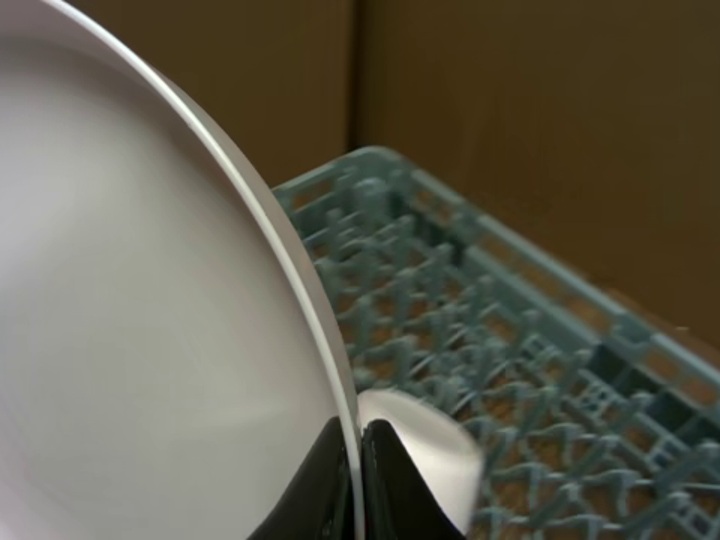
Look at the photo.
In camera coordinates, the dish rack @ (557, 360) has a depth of 47.2cm.
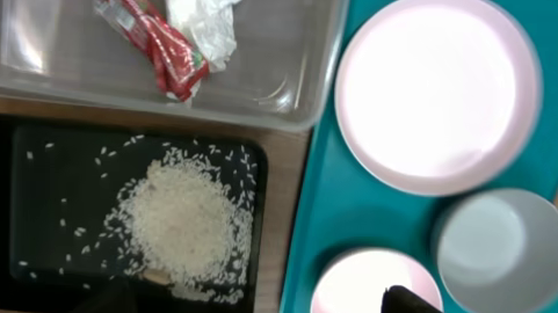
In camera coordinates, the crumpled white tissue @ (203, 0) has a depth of 32.7cm.
